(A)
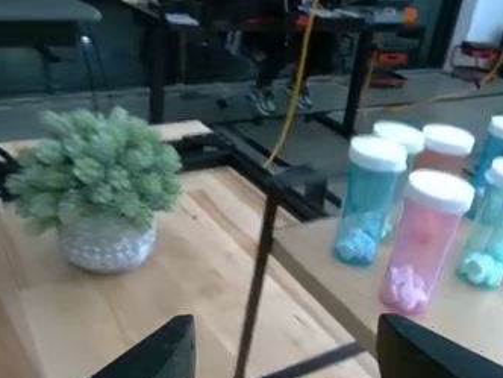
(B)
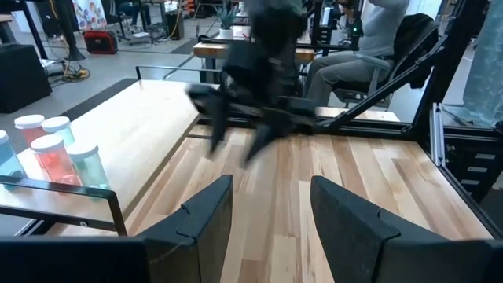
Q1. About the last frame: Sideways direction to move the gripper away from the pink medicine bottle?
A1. right

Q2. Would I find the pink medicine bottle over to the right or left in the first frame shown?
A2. right

